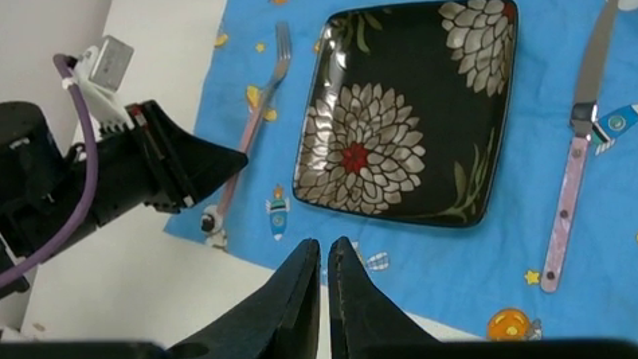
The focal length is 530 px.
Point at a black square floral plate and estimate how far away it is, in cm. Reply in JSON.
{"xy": [408, 104], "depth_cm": 47.1}
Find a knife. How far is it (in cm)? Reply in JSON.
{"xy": [584, 110], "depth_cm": 39.4}
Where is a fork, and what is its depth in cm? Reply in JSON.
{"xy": [282, 32], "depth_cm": 57.7}
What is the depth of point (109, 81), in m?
0.428
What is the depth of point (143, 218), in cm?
65.0
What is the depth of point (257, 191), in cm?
55.6
